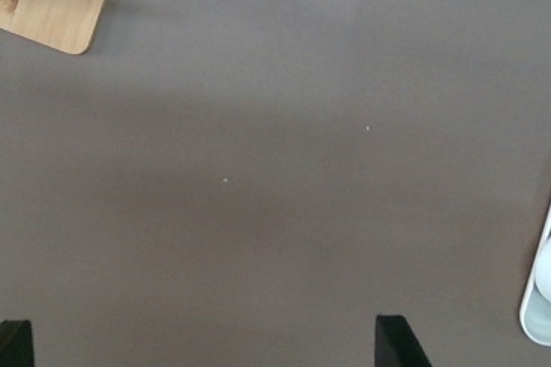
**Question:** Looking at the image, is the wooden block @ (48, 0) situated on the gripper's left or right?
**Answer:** left

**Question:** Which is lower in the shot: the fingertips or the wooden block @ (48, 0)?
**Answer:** the fingertips

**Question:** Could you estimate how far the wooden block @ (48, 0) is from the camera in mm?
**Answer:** 517

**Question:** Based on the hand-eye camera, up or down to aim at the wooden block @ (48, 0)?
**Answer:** up

